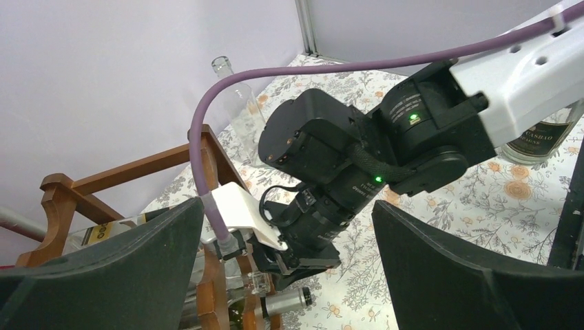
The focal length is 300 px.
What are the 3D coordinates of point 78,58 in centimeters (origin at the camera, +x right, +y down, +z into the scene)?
(-35.5, -18.1, 48.3)

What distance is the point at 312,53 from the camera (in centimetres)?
95.2

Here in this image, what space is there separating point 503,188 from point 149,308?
59.1cm

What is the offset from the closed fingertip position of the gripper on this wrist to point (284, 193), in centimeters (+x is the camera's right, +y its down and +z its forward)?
(-1.7, 3.4, 46.1)

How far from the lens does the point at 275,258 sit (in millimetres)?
270

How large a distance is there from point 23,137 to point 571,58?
0.656 metres

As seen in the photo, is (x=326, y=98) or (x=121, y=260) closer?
(x=121, y=260)

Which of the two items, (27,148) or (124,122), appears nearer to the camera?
(27,148)

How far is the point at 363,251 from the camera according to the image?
50.4 cm

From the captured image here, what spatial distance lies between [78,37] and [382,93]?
0.623 m

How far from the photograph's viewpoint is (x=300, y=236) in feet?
0.922

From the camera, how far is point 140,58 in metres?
0.559

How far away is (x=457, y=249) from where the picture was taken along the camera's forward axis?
8.5 centimetres

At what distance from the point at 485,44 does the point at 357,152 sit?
0.114m

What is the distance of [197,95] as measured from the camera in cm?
69.0

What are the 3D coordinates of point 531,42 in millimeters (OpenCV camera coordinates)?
(153, -81, 188)

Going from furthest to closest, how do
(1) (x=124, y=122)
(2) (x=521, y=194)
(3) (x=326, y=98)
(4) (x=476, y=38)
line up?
1. (4) (x=476, y=38)
2. (1) (x=124, y=122)
3. (2) (x=521, y=194)
4. (3) (x=326, y=98)

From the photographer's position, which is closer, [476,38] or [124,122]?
[124,122]

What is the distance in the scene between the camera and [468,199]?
20.35 inches

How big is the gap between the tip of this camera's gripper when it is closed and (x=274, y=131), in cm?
9.7

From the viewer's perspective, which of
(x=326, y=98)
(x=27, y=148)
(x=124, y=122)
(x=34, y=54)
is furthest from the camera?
(x=124, y=122)

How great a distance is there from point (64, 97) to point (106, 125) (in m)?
0.082

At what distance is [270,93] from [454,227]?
1.857ft

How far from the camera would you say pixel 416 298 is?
0.324ft

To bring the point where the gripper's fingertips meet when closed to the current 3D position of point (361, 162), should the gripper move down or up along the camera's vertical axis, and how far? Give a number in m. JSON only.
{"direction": "up", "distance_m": 0.023}

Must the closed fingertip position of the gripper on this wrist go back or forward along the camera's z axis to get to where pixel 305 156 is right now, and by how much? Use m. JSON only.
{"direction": "forward", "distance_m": 0.071}

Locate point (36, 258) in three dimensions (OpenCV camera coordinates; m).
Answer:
(-0.285, 0.101, 0.325)
